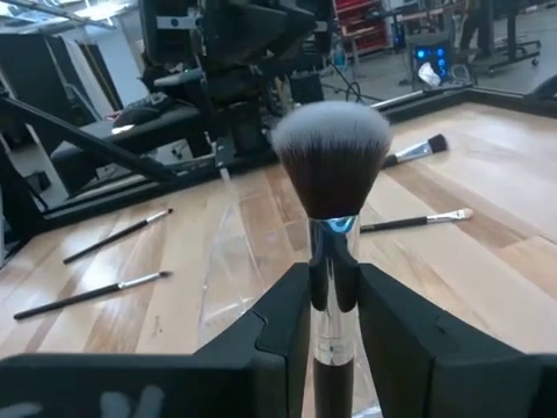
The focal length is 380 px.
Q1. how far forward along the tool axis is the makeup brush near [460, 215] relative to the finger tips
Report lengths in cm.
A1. About 20.0 centimetres

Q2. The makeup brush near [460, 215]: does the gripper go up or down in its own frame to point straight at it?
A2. Down

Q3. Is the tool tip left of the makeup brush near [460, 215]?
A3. Yes

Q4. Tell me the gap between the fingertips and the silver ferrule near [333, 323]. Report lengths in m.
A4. About 0.013 metres

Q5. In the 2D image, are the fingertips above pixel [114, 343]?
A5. Yes

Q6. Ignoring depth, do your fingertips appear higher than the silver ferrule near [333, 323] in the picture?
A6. Yes

